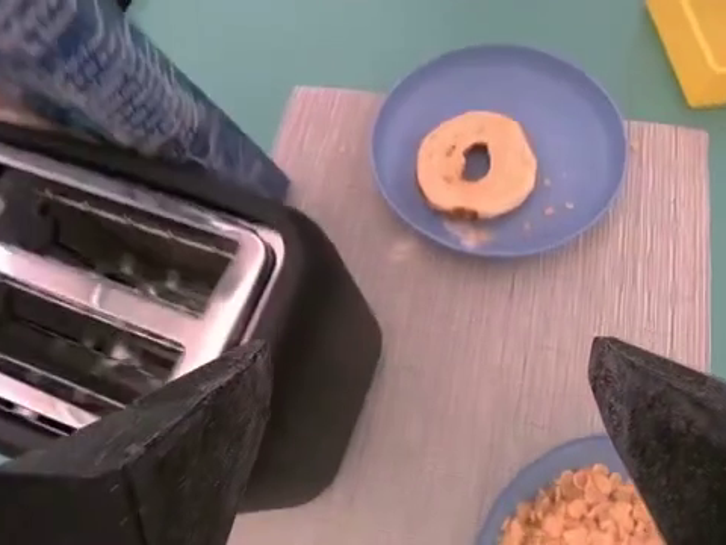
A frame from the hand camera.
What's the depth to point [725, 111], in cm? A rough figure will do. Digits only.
39
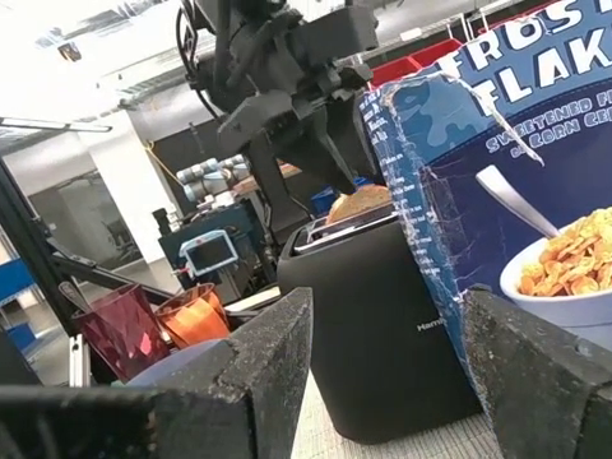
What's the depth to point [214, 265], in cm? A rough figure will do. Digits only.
272
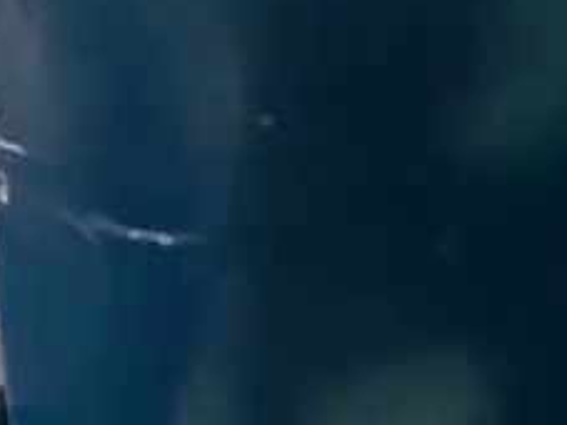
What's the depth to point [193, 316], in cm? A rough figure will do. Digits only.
5
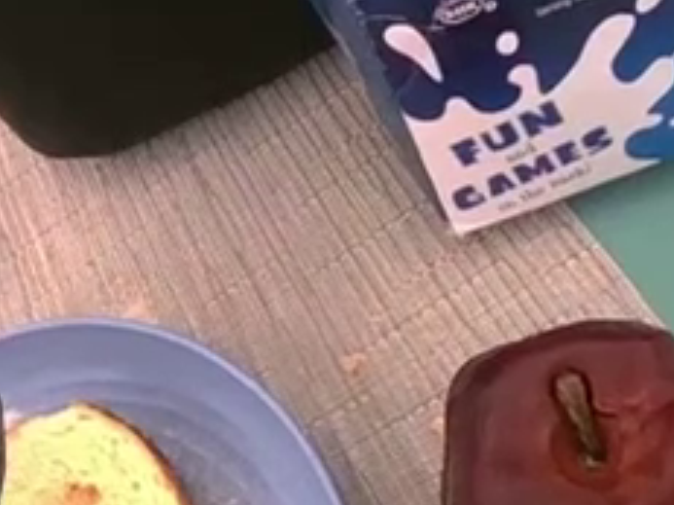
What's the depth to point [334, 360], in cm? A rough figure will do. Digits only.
28
